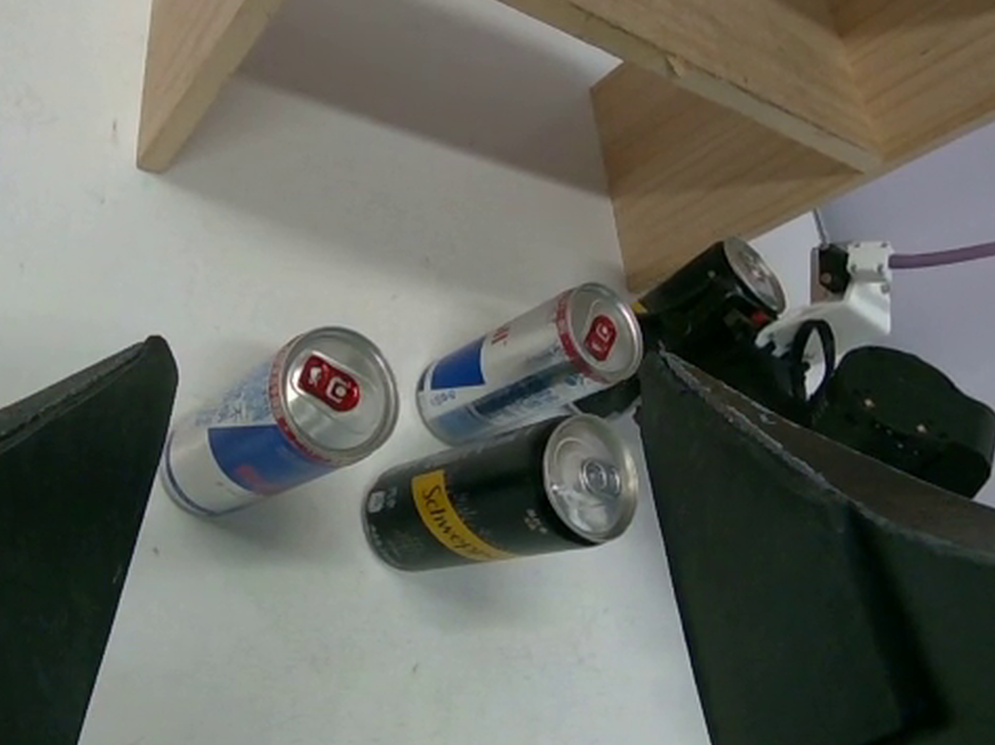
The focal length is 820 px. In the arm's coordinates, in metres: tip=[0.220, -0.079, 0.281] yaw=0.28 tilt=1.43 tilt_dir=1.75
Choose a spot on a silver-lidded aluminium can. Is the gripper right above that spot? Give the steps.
Silver-lidded aluminium can: pixel (309, 412)
Where the gripper would land: (44, 571)
Gap right in the picture ≈ 0.054 m
Gap up in the picture ≈ 0.045 m
Picture right, in the arm's axes = (cos(yaw), sin(yaw)) = (cos(0.28), sin(0.28)) = (0.961, 0.276)
Picture up, in the arm's axes = (-sin(yaw), cos(yaw)) = (-0.276, 0.961)
Move = gap right · picture right + gap up · picture up = 0.054 · (0.961, 0.276) + 0.045 · (-0.276, 0.961) = (0.039, 0.058) m
Goal = tip + move = (0.220, -0.079) + (0.039, 0.058) = (0.259, -0.021) m
Length of the move = √(0.039² + 0.058²) = 0.070 m
Lined up (within 0.02 m)? 0.070 ≥ 0.02, so no
